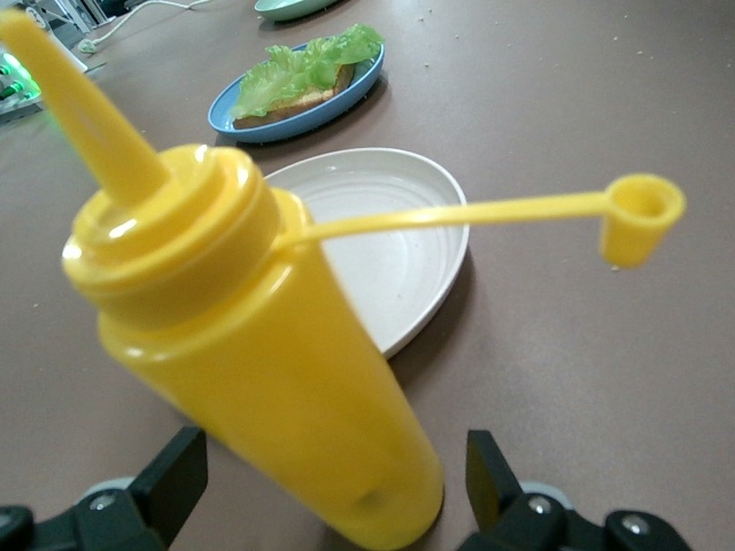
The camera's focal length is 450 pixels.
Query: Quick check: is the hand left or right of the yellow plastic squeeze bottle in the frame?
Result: right
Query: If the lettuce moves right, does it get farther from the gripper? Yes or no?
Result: no
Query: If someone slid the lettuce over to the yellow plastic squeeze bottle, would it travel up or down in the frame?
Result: down
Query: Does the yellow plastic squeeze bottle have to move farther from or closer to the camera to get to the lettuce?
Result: farther
